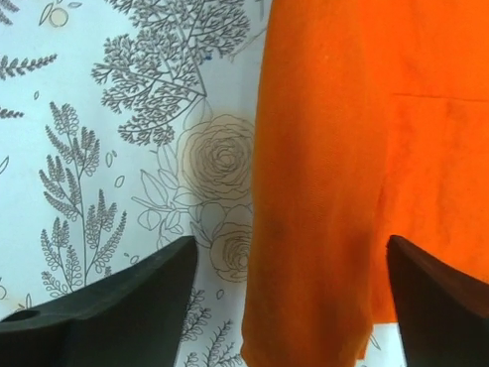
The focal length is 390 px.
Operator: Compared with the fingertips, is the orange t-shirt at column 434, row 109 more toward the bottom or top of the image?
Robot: top
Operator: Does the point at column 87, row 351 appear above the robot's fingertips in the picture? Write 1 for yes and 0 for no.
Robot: 0
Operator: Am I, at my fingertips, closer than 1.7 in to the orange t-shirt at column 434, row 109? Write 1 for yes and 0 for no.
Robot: 0
